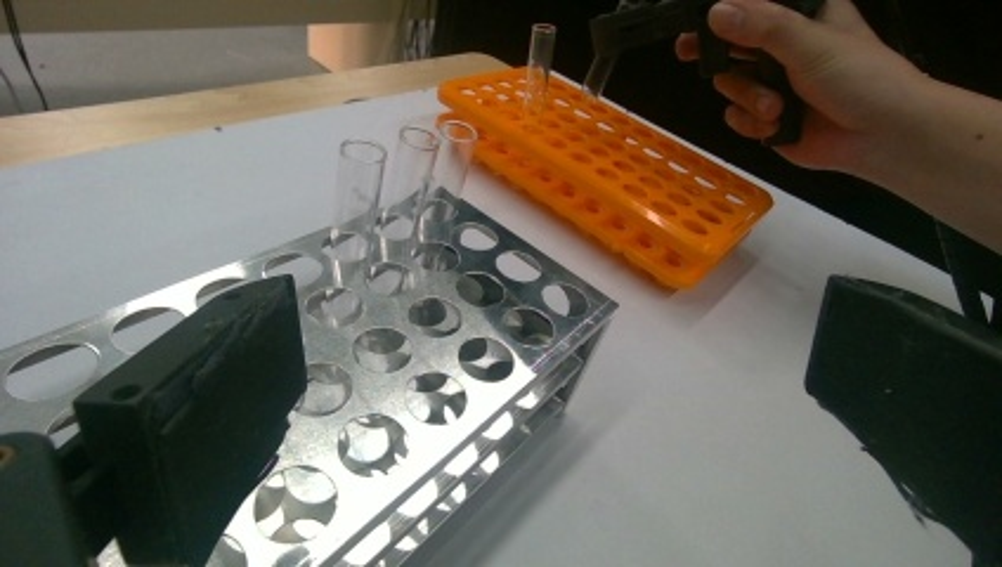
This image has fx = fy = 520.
**Question:** what's the real distance the test tube at x=362, y=154 to the orange rack at x=653, y=197
**Answer:** 0.220 m

**Question:** How wide does the hand have to open to take the test tube at x=362, y=154?
**Answer:** 0.013 m

